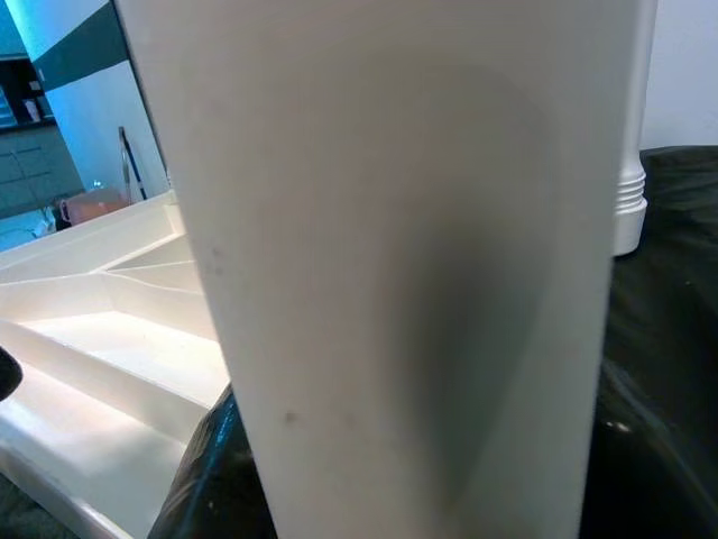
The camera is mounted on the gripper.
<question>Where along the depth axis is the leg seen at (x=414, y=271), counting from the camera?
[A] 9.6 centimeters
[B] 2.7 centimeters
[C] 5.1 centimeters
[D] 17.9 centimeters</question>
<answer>[C]</answer>
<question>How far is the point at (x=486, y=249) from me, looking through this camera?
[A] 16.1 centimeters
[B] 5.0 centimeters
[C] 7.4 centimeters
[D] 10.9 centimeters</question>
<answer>[B]</answer>
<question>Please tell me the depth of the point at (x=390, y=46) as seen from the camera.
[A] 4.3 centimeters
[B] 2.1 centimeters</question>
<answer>[A]</answer>
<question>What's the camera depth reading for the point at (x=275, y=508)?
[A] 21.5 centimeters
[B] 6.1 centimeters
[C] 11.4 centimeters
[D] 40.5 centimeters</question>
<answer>[B]</answer>
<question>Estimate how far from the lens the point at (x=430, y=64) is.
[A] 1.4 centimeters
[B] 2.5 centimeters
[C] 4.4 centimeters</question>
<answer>[C]</answer>
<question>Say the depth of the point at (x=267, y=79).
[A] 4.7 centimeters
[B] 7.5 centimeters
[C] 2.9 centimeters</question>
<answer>[A]</answer>
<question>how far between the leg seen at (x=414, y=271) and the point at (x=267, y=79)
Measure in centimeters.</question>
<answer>2.6 centimeters</answer>
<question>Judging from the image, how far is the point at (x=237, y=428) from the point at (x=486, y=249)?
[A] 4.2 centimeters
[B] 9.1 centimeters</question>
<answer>[A]</answer>
